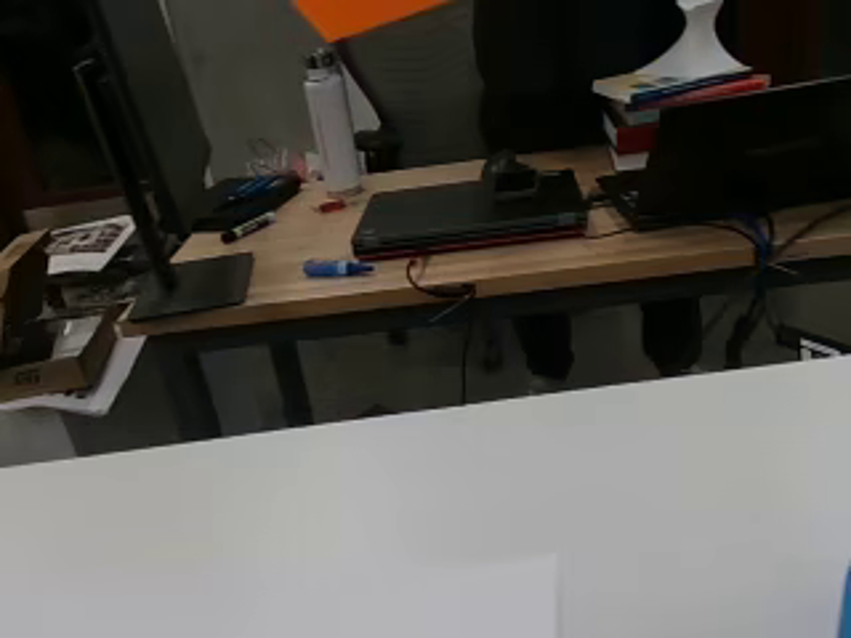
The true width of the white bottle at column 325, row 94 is 0.07 m.
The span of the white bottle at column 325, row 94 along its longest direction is 0.26 m.
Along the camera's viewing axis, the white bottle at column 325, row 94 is 1.42 m out.
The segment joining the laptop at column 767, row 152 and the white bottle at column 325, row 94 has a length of 0.73 m.
